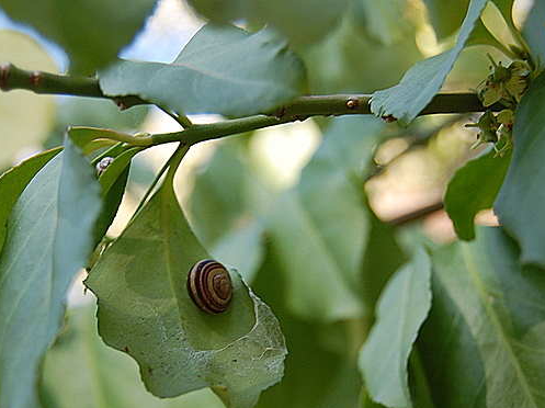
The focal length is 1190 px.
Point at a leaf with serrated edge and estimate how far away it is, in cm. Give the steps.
Pixel: (174, 317)
Opposite edges: (117, 238), (256, 400)
Span in the image = √((256 - 117)² + (400 - 238)²) = 213 px
Real span ≈ 6.3 cm
Distance from the camera = focal length × real span / span in the image = 1190 × 6.3 / 213 = 35.2 cm
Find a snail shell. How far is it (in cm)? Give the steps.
Pixel: (209, 286)
Opposite edges: (202, 260), (218, 313)
Span in the image = √((218 - 202)² + (313 - 260)²) = 55 px
Real span ≈ 1.6 cm
Distance from the camera = focal length × real span / span in the image = 1190 × 1.6 / 55 = 34.6 cm
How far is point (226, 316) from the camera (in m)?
0.35
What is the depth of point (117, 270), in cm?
35.1
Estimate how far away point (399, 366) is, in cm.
40.2
